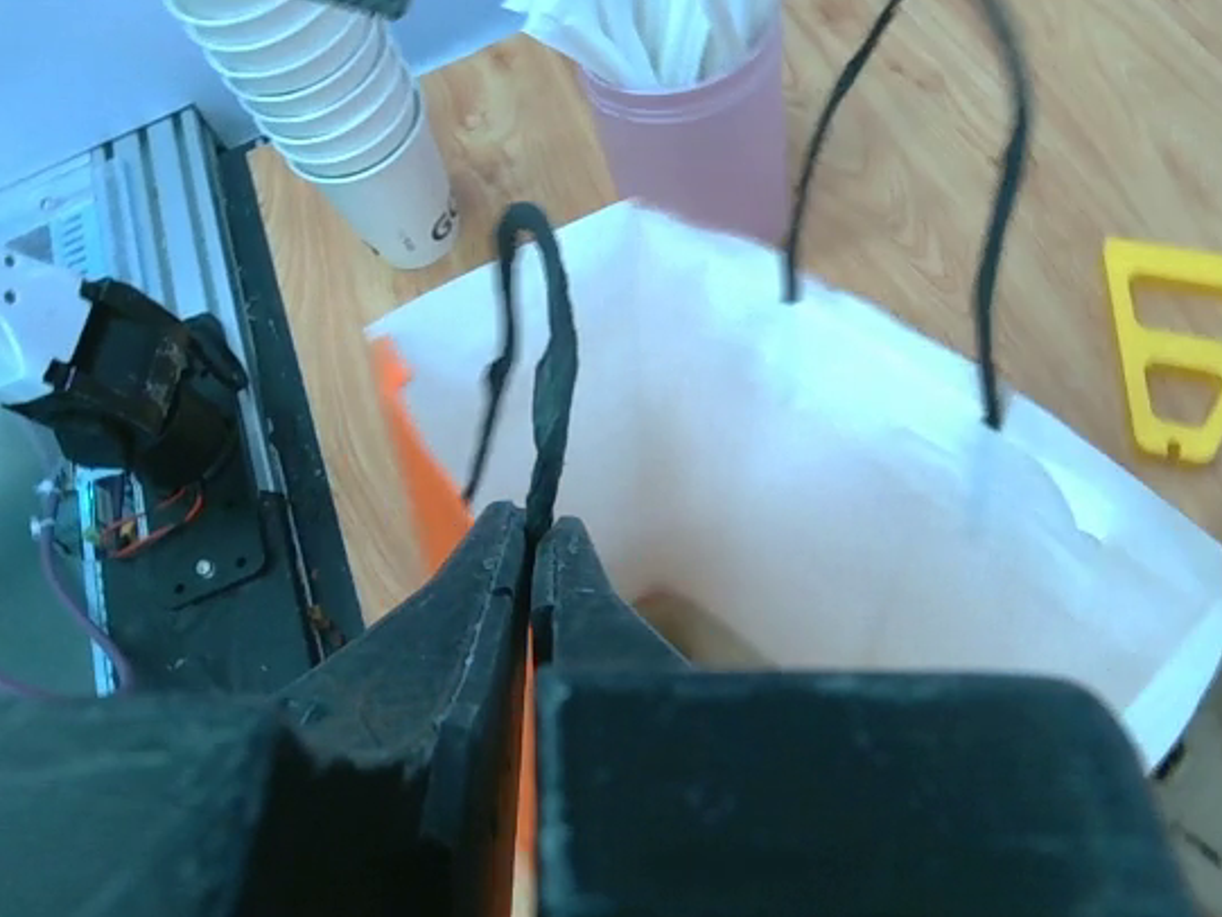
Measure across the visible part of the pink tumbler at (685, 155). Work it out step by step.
Physical size ≈ 9.6 cm
Opposite edges: (613, 175), (785, 129)
Size in the image = √((785 − 613)² + (175 − 129)²) = 178 px
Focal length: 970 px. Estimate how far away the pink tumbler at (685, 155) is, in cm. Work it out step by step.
Depth = focal length × physical size ÷ size in the image = 970 × 9.6 ÷ 178 = 52.3 cm
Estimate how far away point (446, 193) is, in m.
0.617
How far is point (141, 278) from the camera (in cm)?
69.9
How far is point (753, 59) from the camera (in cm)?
46.5
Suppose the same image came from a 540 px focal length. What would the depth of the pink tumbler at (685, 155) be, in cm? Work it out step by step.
Depth = focal length × physical size ÷ size in the image = 540 × 9.6 ÷ 178 = 29.1 cm
